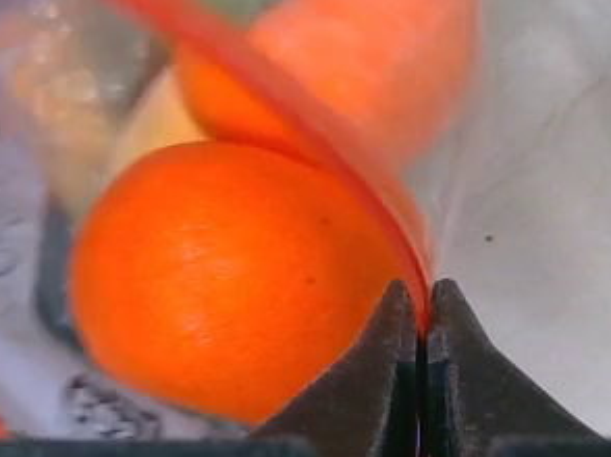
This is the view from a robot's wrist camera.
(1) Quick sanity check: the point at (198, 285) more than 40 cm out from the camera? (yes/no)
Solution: No
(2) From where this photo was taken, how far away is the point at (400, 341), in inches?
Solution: About 4.3 in
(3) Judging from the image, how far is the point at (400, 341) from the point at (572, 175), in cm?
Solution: About 24.1 cm
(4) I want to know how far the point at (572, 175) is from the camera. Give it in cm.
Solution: About 32.7 cm
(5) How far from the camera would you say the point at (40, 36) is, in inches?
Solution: About 13.3 in
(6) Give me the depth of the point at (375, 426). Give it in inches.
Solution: About 3.2 in
